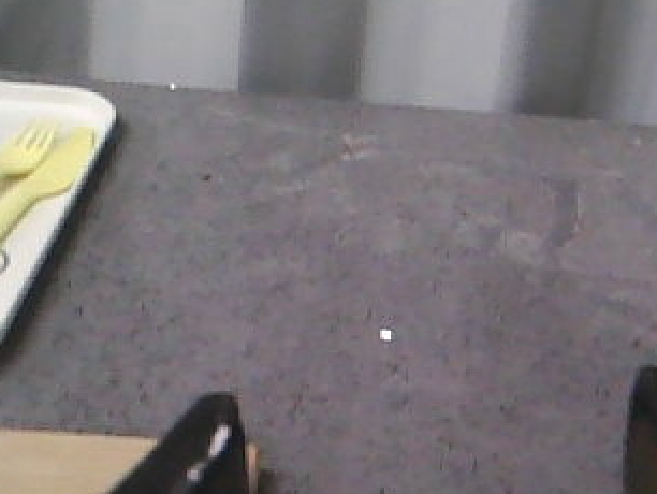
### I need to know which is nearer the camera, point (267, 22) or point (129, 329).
Point (129, 329).

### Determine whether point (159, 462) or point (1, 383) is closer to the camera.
Point (159, 462).

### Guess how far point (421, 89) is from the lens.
Roughly 27.9 inches.

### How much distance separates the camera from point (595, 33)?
Roughly 26.6 inches.

